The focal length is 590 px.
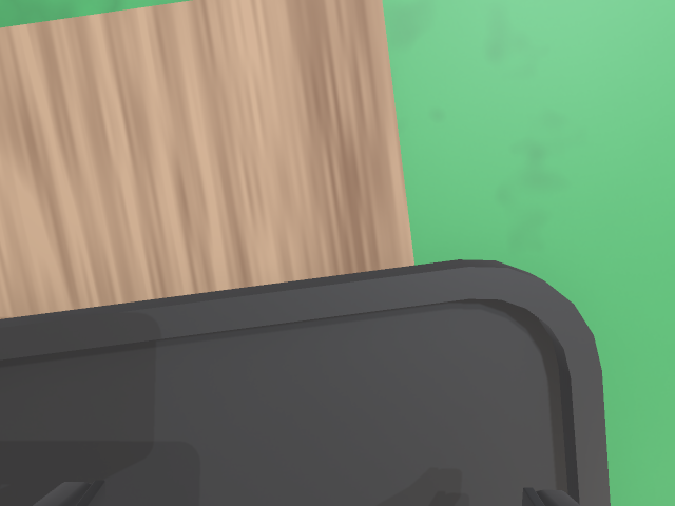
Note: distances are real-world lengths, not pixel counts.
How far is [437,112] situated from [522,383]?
2.88 inches

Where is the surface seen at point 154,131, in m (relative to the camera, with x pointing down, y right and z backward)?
(-0.030, -0.045, -0.146)

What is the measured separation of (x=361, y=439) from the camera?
0.156m

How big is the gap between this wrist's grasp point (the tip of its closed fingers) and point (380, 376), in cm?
4.0

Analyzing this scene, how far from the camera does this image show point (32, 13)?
0.465 ft

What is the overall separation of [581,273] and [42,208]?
0.138 meters

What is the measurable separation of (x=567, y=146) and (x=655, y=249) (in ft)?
0.118

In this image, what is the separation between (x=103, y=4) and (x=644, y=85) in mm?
134

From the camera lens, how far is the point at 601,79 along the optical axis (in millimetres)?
147

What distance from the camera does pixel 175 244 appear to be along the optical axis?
0.492 ft

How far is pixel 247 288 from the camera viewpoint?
150 mm

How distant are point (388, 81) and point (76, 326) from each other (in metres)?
0.096

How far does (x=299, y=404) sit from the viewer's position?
15.4 centimetres

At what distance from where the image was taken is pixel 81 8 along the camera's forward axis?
0.466 ft

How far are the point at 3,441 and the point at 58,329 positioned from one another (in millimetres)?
39

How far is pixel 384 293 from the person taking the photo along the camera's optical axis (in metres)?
0.142

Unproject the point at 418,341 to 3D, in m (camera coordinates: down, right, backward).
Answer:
(0.023, 0.021, -0.152)

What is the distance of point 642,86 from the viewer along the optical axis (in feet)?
0.483

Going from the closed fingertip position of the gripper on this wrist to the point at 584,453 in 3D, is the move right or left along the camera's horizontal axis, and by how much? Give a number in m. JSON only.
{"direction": "right", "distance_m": 0.067}

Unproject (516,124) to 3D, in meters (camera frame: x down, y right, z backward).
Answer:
(-0.032, 0.045, -0.148)

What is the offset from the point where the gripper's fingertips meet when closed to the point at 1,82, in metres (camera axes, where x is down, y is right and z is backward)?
(-0.093, -0.077, -0.021)
